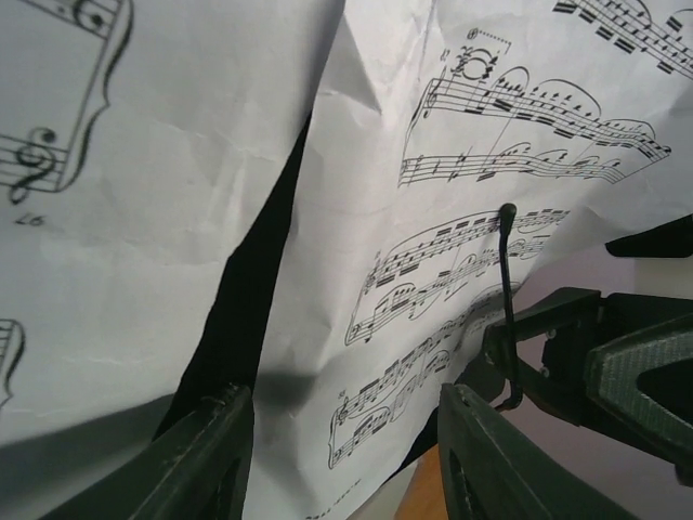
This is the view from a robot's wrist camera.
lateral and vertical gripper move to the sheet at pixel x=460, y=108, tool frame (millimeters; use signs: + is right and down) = (26, -60)
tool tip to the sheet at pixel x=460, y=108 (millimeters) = 72
